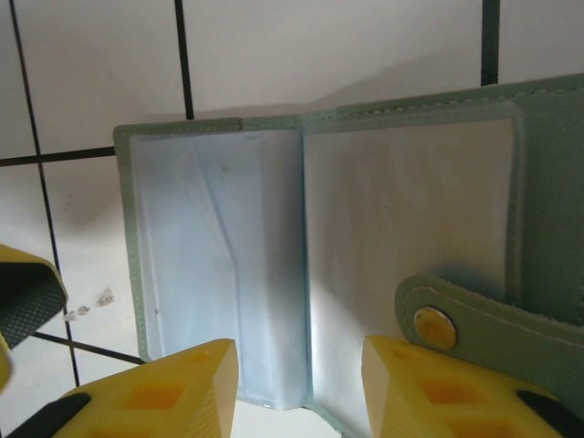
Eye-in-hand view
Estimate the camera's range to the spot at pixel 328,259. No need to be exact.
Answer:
4 in
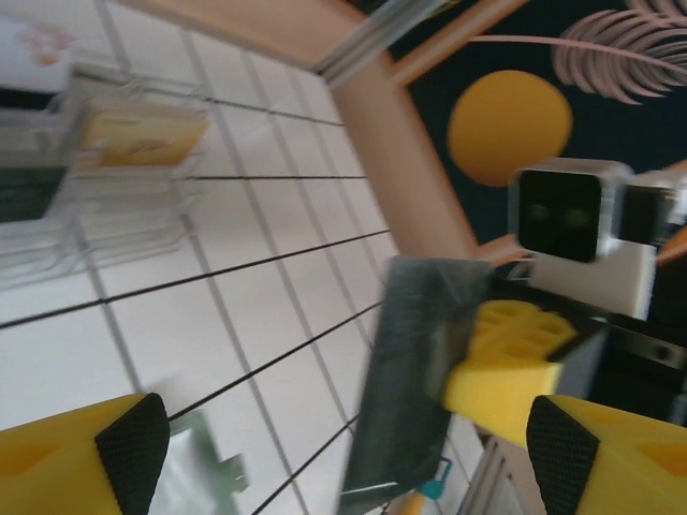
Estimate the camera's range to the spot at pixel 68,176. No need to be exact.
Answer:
10 in
